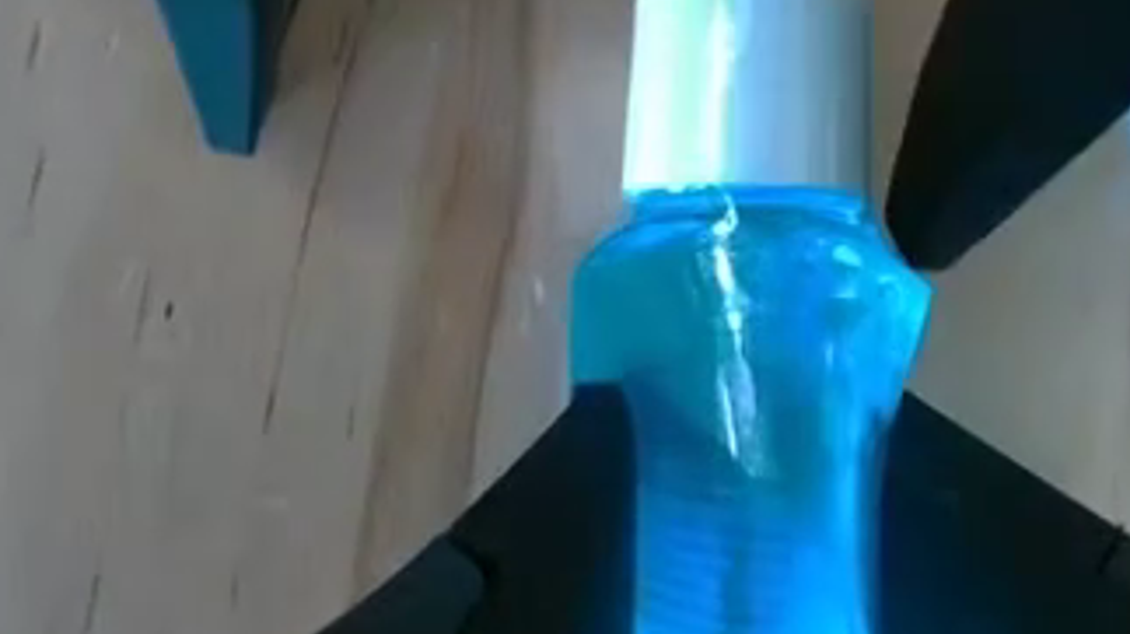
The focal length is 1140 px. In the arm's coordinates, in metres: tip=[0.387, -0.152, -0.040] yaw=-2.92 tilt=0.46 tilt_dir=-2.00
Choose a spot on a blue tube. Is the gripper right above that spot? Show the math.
Blue tube: at (729, 537)
Spot straight below the gripper: (735, 459)
Gap right in the picture ≈ -0.008 m
Gap up in the picture ≈ -0.003 m
Picture right, in the arm's axes = (cos(yaw), sin(yaw)) = (cos(-2.92), sin(-2.92)) = (-0.976, -0.220)
Picture up, in the arm's axes = (-sin(yaw), cos(yaw)) = (0.220, -0.976)
Move = gap right × picture right + gap up × picture up = -0.008 × (-0.976, -0.220) + (-0.003) × (0.220, -0.976) = (0.007, 0.005) m
Goal = tip + move = (0.387, -0.152) + (0.007, 0.005) = (0.394, -0.147) m
Length of the move = √(0.007² + 0.005²) = 0.009 m
Lined up (within 0.02 m)? 0.009 < 0.02, so yes
